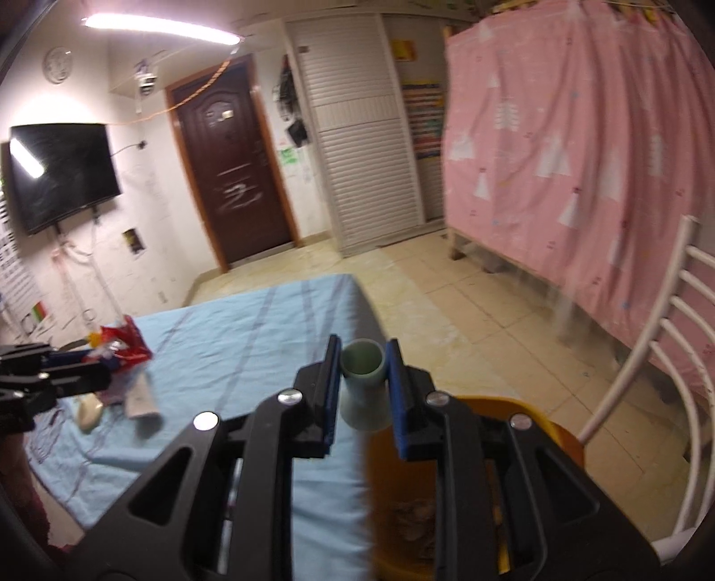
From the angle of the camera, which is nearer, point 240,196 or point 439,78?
point 439,78

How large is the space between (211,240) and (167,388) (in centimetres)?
260.0

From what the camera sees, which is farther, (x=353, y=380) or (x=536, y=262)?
(x=536, y=262)

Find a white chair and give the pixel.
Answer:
(660, 347)

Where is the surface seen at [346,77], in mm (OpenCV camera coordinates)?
(-111, -1516, 1632)

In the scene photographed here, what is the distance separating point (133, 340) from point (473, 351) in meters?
1.233

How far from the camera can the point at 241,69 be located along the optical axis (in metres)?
1.875

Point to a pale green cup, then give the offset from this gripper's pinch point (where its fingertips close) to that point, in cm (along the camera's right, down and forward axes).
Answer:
(362, 384), offset (-0.1, 0.7, -1.7)

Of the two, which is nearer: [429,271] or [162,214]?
[429,271]

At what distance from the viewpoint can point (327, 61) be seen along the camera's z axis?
1539 mm

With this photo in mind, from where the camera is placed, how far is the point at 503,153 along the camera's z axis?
1.132 m

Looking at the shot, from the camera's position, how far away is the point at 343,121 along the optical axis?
5.852ft

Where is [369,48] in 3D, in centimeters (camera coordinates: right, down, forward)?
(5.7, -180.0, 155.1)

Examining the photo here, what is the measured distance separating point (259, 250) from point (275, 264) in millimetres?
377

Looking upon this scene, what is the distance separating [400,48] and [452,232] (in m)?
1.601

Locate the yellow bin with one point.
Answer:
(550, 429)

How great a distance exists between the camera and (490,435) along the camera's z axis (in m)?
0.067

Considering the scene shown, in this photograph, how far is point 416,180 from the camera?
7.027 ft

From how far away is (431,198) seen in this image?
2290mm

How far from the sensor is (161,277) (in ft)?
5.916
